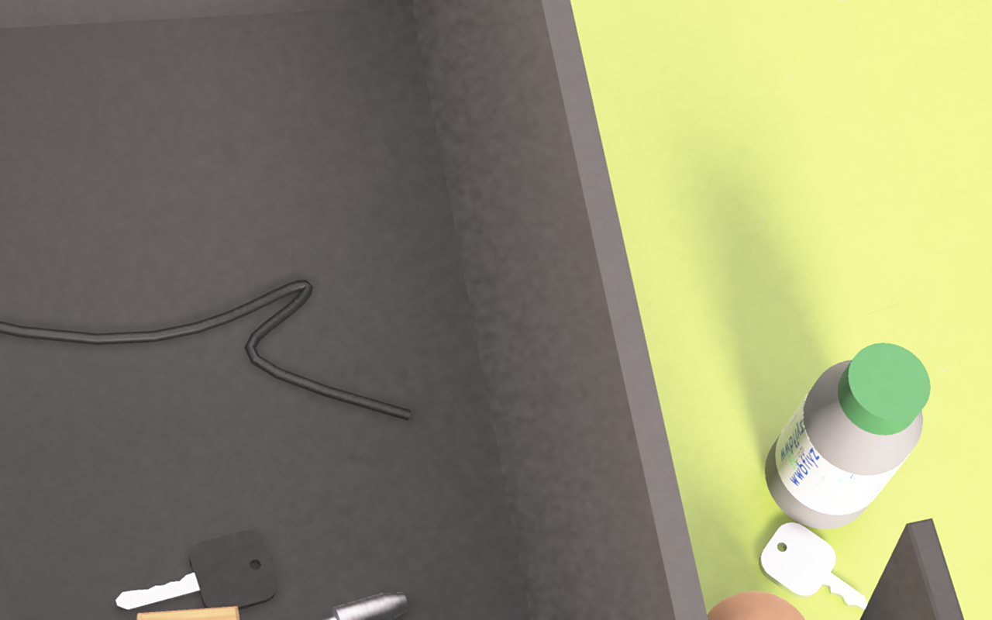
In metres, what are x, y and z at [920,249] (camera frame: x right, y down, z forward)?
(0.169, -0.024, 1.079)

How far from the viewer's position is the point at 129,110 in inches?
40.88

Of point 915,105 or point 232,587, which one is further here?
point 915,105

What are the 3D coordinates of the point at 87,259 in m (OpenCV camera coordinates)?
(-0.152, -0.019, 1.007)

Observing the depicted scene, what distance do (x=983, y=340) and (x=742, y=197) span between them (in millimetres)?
110

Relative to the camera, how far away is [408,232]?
3.402 feet

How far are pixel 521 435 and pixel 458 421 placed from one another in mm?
46

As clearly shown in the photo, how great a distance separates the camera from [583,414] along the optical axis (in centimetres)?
88.5

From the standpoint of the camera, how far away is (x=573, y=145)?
871 mm

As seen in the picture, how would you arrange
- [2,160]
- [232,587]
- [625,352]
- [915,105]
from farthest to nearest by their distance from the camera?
[915,105] → [2,160] → [232,587] → [625,352]

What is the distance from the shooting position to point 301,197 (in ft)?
3.397

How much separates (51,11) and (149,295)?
0.122m

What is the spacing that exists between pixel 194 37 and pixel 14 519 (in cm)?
21.3

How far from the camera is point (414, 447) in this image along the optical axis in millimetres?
997

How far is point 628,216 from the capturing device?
1.061 meters

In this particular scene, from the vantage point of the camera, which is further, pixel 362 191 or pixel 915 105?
pixel 915 105

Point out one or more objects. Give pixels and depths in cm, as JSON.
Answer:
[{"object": "key", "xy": [217, 576], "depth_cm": 95.8}]

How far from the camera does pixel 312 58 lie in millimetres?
1064
